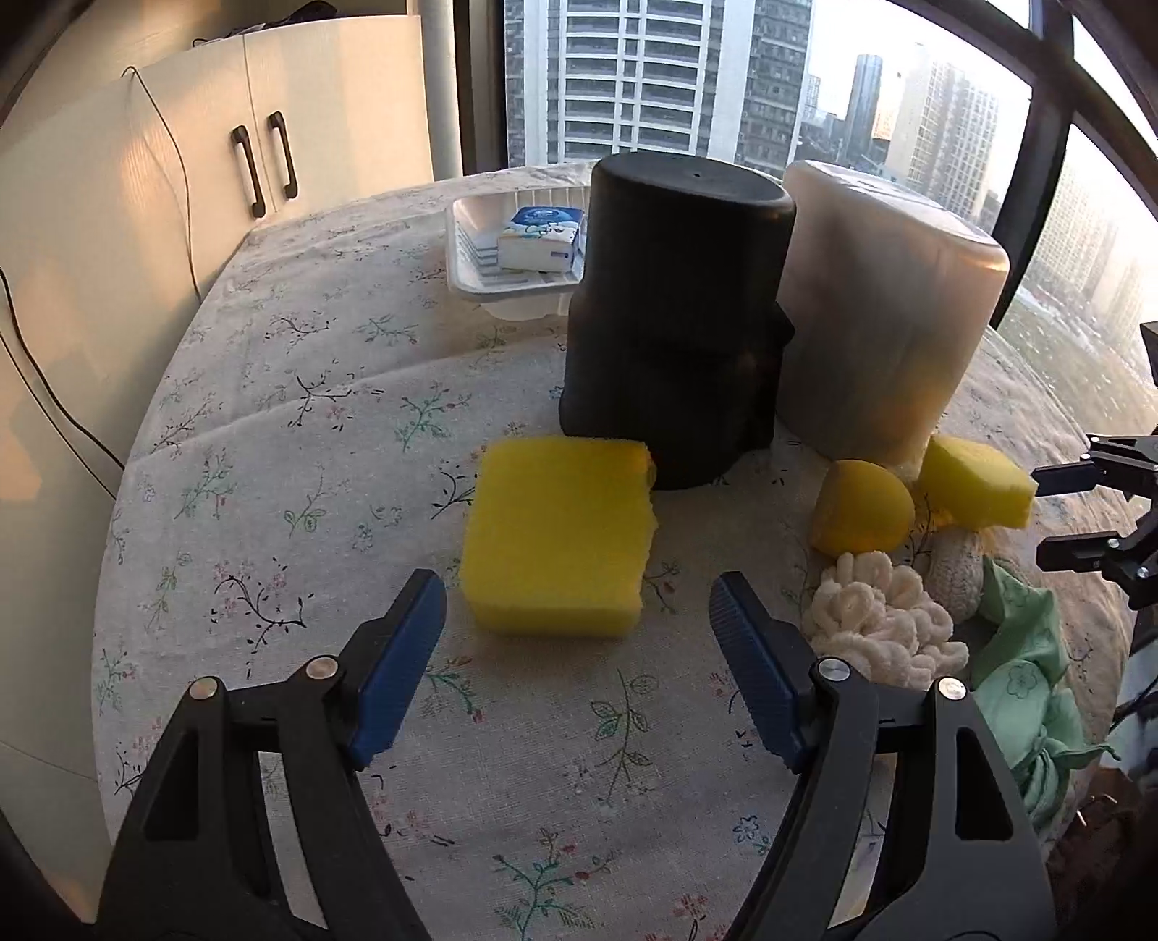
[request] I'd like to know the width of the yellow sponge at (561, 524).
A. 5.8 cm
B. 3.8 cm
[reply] A. 5.8 cm
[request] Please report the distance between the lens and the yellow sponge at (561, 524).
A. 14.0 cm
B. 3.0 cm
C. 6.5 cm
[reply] A. 14.0 cm
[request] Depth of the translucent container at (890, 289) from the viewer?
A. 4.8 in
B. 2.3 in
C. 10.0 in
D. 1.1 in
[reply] A. 4.8 in
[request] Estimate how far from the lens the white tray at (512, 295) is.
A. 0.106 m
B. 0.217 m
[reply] B. 0.217 m
